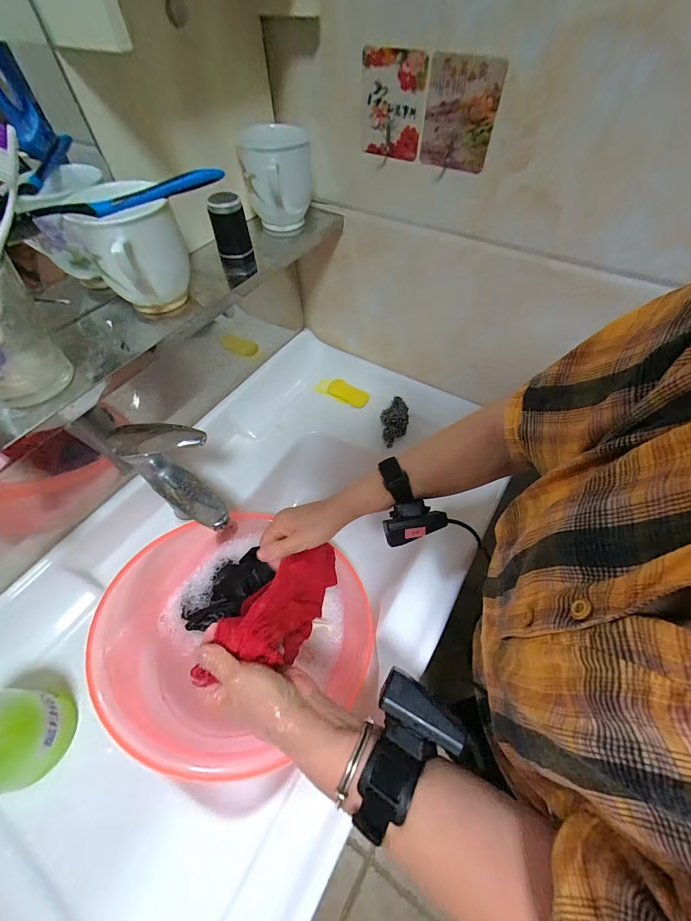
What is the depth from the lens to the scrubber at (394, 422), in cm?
60.9
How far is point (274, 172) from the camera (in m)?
0.38
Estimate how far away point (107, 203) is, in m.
0.28
